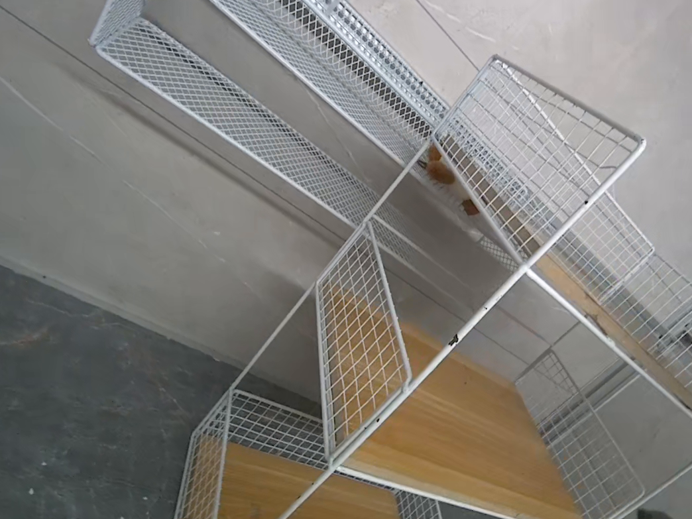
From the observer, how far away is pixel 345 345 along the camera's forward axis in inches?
14.18

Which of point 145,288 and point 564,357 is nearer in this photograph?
point 145,288

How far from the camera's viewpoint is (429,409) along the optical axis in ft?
1.233

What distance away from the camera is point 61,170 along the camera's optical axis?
1.773 feet

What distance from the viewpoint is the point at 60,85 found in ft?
1.657

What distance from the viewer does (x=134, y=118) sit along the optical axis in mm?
519

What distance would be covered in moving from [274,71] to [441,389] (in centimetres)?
35.3

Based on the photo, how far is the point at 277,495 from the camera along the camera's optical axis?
20.27 inches

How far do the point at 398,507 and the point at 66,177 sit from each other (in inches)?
21.89

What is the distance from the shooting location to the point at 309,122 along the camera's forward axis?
52.8 centimetres

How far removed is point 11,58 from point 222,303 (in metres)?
0.307

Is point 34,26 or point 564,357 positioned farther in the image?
point 564,357

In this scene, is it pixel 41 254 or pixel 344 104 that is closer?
pixel 344 104

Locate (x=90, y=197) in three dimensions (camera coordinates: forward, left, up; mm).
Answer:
(554, 273, 61)

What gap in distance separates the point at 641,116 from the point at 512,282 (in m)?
0.464

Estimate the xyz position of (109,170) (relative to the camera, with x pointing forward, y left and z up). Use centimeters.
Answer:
(54.2, 24.7, 8.7)

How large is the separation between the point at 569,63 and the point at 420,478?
462mm

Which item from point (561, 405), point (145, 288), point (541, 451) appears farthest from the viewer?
point (561, 405)

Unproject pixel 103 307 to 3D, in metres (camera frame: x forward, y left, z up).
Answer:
(0.596, 0.285, -0.058)

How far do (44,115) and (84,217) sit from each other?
0.103 metres

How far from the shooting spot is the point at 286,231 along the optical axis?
590 mm

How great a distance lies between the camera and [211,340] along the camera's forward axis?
661 mm

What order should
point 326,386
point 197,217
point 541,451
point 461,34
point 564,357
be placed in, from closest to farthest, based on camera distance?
1. point 326,386
2. point 541,451
3. point 461,34
4. point 197,217
5. point 564,357
